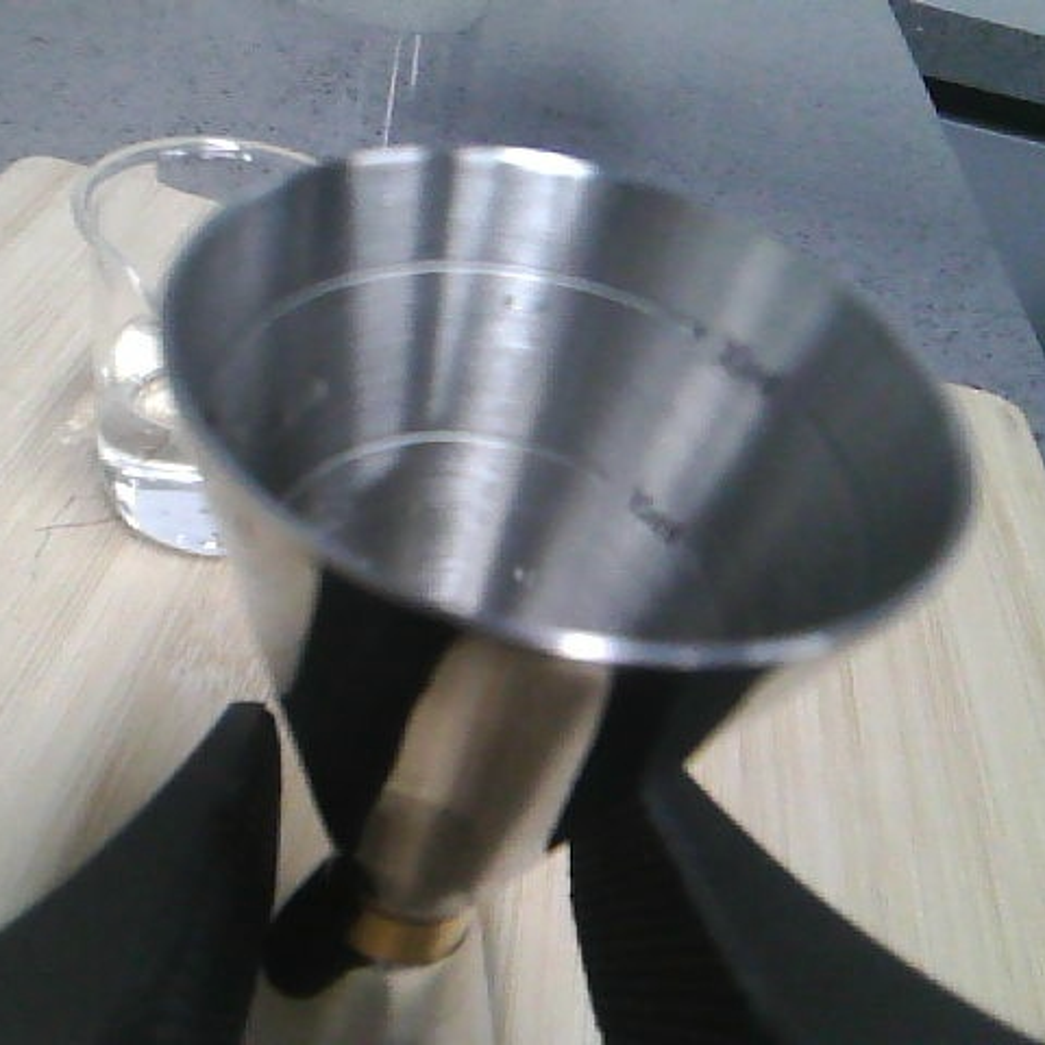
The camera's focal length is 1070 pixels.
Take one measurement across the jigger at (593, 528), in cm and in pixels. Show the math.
True size ≈ 5.3 cm
Endpoints: (245, 587), (968, 466)
Size in pixels = √((968 - 245)² + (587 - 466)²) = 733 px
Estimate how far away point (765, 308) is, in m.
0.096
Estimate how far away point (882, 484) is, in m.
0.086
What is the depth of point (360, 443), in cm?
11.0
